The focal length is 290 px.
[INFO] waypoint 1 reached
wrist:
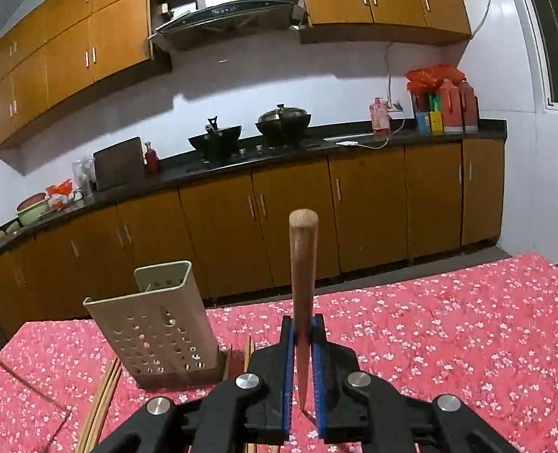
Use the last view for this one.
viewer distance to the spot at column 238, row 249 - 1.51m
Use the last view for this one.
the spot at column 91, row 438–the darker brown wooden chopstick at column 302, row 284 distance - 0.35m
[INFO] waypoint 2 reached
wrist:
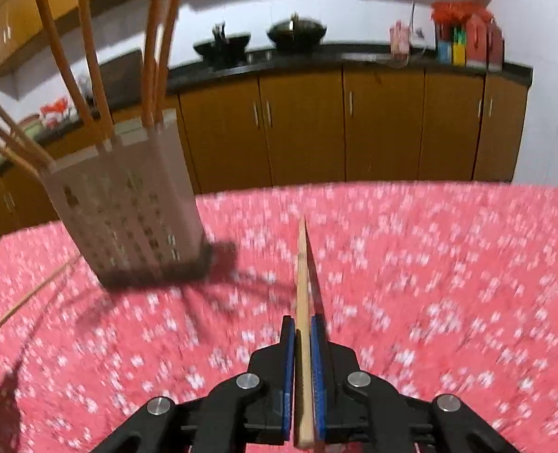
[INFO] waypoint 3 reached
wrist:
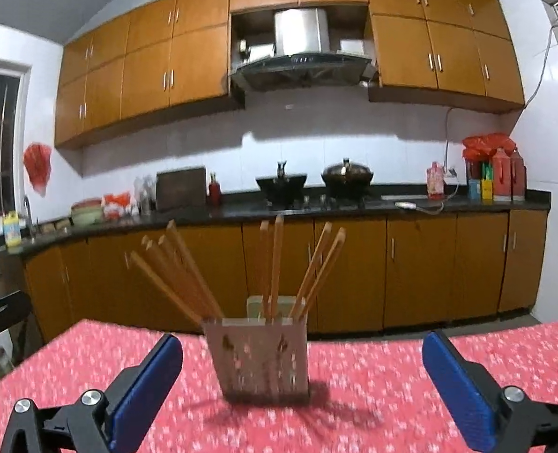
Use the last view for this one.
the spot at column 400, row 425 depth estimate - 0.28m
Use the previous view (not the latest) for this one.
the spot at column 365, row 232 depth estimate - 0.29m
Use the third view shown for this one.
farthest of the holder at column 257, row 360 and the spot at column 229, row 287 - the spot at column 229, row 287
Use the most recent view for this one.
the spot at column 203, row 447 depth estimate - 0.27m
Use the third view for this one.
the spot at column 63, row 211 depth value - 2.01m
